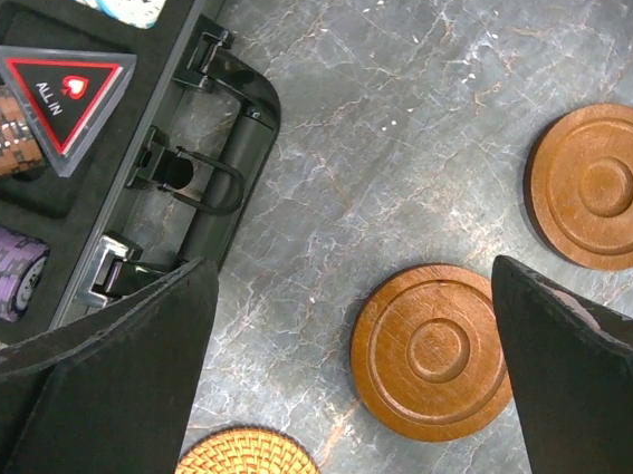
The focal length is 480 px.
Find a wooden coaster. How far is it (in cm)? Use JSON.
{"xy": [428, 361], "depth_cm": 30.0}
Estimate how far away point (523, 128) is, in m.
0.317
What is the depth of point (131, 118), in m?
0.238
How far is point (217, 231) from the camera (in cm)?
27.0
